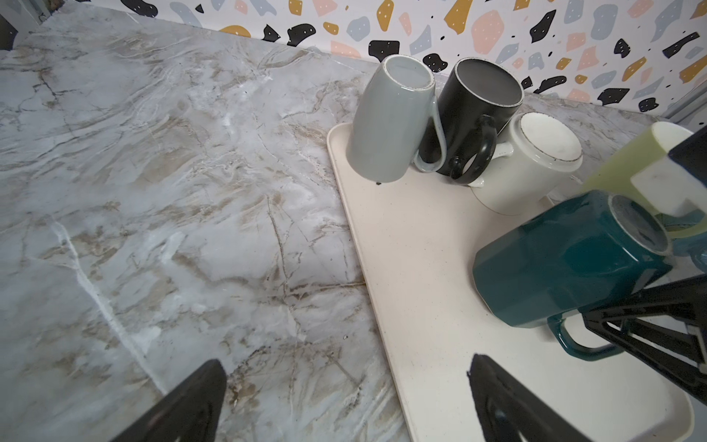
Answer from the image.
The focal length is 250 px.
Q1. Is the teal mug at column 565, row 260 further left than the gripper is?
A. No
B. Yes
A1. A. No

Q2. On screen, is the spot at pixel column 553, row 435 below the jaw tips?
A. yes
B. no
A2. A. yes

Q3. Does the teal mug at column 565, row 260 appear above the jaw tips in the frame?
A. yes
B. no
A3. A. yes

